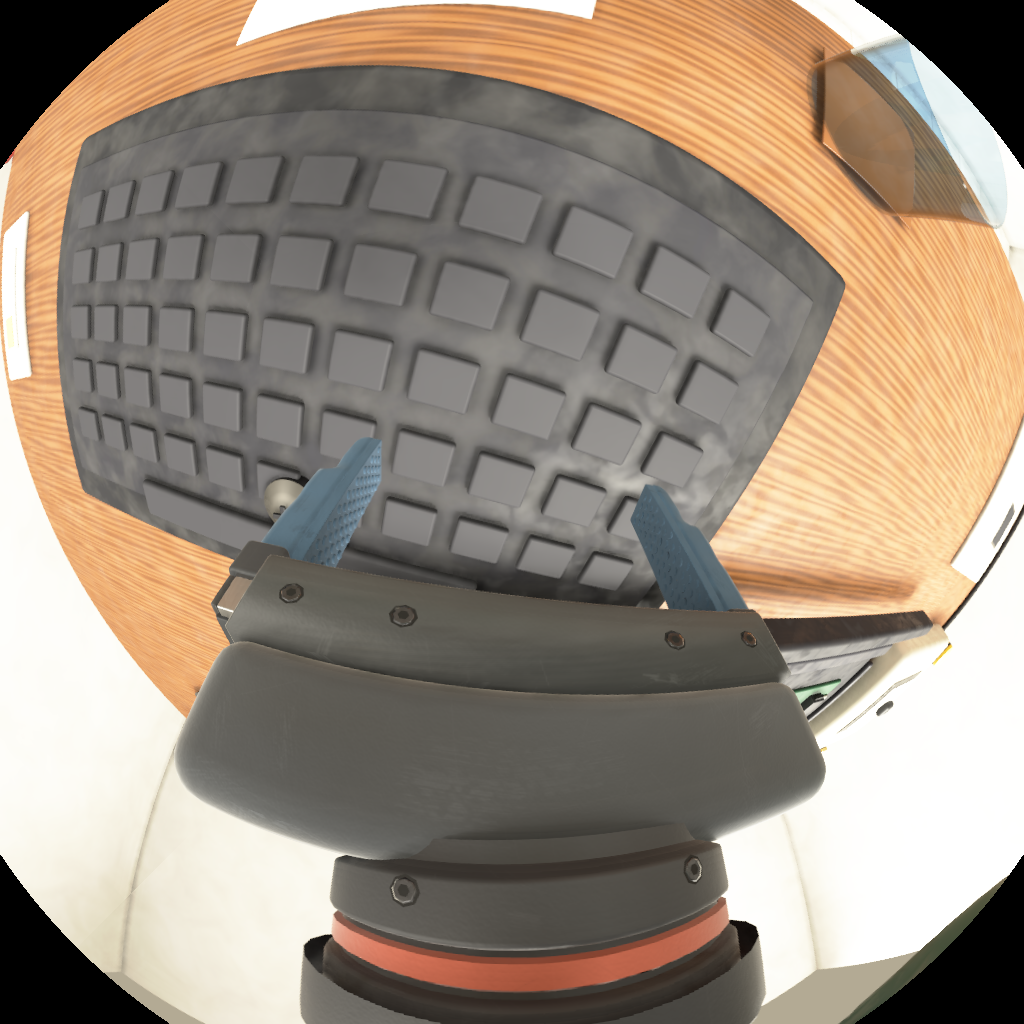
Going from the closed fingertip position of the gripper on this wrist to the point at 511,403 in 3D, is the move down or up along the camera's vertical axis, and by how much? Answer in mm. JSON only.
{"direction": "up", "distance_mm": 59}

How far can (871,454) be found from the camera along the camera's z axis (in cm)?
29.2

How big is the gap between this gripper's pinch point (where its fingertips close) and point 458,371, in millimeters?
111

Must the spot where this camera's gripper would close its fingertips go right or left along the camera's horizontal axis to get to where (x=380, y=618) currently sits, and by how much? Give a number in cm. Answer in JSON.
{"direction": "left", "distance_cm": 2.3}

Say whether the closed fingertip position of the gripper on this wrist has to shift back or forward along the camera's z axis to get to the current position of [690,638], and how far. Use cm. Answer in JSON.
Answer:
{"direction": "back", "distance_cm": 8.7}

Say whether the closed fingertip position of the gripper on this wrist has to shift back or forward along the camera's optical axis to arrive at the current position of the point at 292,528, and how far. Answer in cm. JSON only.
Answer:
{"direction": "back", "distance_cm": 6.6}

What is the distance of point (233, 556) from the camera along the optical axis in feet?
1.07

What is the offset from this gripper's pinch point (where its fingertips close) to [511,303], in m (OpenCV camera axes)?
(-0.001, -0.118, 0.055)

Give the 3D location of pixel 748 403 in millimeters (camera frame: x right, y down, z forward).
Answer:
(186, -85, 242)

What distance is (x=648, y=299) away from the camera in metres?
0.20

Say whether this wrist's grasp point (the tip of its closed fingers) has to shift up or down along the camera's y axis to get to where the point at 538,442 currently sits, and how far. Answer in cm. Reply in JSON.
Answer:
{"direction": "up", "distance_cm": 3.7}

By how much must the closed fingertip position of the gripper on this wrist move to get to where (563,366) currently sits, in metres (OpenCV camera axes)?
(0.033, -0.083, 0.079)

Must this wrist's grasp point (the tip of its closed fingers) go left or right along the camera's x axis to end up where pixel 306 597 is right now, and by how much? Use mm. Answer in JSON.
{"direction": "left", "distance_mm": 36}

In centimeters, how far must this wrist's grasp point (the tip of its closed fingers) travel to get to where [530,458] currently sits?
12.0

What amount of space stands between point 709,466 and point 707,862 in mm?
294

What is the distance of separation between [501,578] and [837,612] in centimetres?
60.9

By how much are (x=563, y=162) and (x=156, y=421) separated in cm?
39.7

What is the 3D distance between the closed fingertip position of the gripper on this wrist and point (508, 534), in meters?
0.15

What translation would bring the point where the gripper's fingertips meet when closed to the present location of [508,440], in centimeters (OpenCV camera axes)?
(-0.3, -3.8, 10.9)

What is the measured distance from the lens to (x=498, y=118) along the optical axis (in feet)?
0.45
